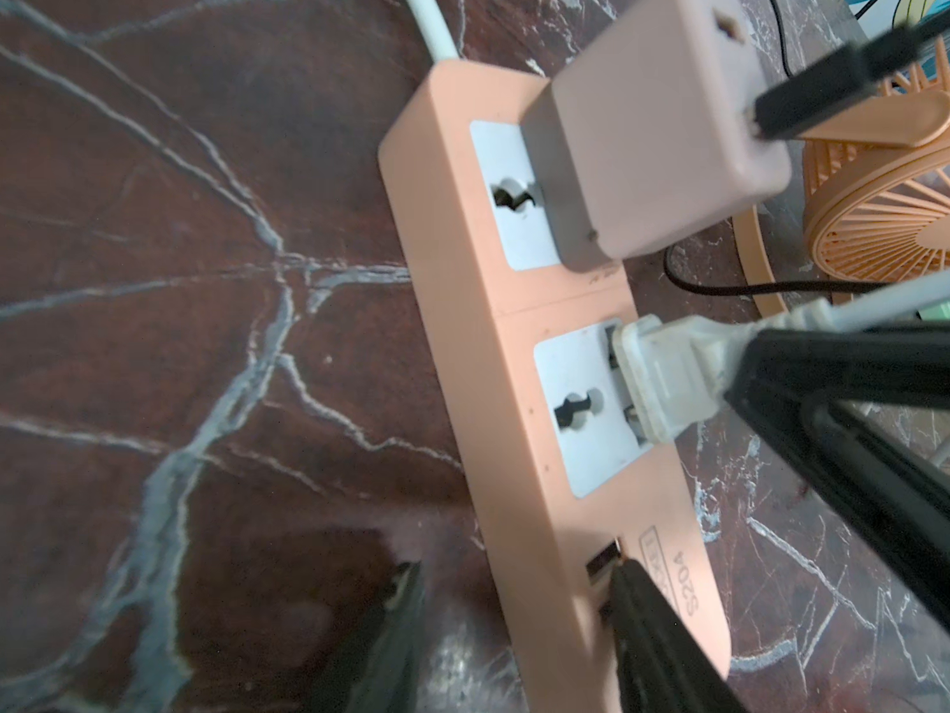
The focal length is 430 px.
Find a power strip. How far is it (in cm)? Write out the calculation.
Pixel: (582, 497)
Edges: (455, 61), (606, 589)
Apparent size = sqrt((606 - 455)^2 + (589 - 61)^2) = 549 px
True size: about 11.6 cm
Distance = focal length * true size / apparent size = 430 * 11.6 / 549 = 9.1 cm
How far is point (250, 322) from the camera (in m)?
0.091
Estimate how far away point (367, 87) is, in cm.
11.8
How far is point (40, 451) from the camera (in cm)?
7.0
